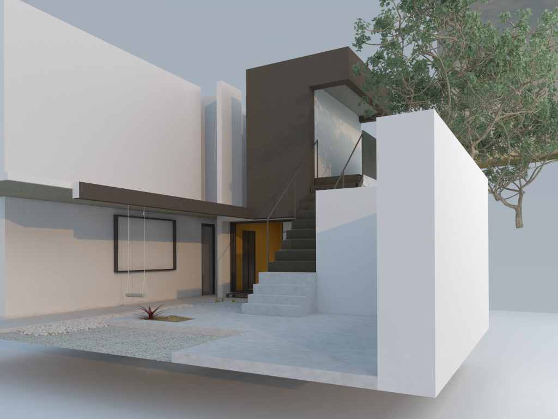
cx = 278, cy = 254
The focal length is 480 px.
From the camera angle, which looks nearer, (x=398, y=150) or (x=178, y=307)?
(x=398, y=150)

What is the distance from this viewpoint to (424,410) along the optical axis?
5593mm

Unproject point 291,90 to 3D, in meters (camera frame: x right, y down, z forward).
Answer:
(0.31, -3.94, 11.51)

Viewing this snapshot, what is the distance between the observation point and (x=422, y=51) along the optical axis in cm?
888

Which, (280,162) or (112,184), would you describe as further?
(280,162)

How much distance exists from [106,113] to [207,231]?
436 centimetres

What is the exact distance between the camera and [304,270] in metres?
9.18

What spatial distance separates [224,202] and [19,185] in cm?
621

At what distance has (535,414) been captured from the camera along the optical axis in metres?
5.44

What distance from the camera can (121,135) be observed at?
35.7 ft

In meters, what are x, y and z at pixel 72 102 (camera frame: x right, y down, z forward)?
(-4.20, -3.09, 9.77)

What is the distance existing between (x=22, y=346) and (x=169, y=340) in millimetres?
4837

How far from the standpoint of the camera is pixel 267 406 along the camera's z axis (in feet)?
18.9

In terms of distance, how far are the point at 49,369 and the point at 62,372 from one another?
42cm

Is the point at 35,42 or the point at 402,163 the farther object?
the point at 35,42

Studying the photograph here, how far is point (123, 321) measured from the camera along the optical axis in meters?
7.92

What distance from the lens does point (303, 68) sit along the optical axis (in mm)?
11359

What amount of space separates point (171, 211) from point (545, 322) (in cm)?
1012

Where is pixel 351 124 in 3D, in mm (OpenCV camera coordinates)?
(2085, -3747, 13787)

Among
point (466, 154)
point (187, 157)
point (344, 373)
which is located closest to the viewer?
point (344, 373)

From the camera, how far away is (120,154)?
1088cm

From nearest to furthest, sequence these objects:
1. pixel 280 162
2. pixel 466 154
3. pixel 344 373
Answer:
pixel 344 373, pixel 466 154, pixel 280 162

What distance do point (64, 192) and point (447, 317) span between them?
654 cm
